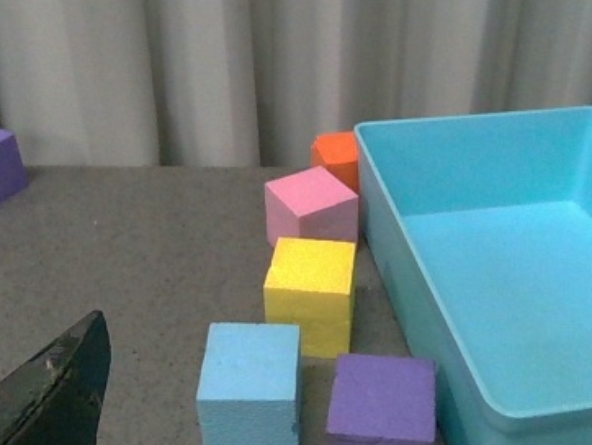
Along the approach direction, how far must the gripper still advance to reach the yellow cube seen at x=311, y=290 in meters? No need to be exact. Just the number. 0.26
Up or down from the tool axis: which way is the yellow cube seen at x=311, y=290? down
